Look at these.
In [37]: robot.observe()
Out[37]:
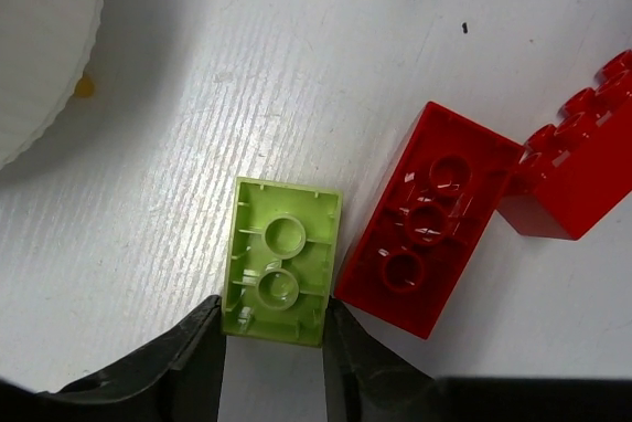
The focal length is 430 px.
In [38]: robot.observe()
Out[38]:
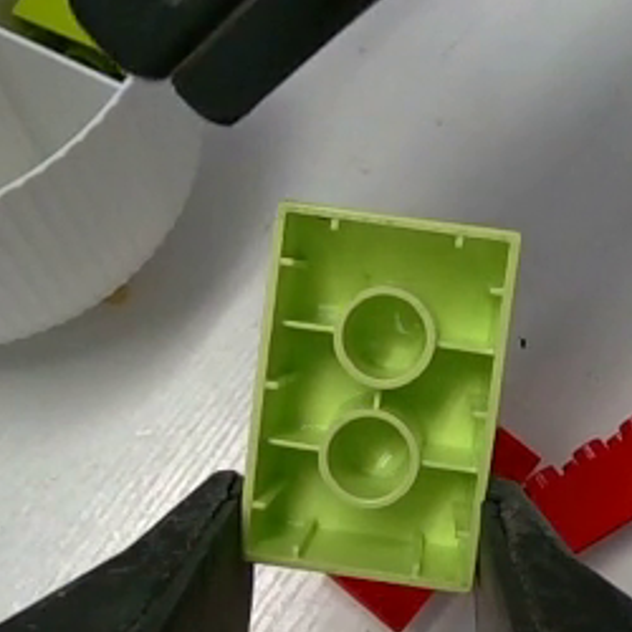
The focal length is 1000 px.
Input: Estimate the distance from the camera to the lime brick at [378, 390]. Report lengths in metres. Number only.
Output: 0.133
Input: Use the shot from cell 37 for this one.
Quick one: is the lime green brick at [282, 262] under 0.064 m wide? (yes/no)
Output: Yes.
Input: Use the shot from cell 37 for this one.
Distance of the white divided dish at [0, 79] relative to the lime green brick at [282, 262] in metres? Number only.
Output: 0.084
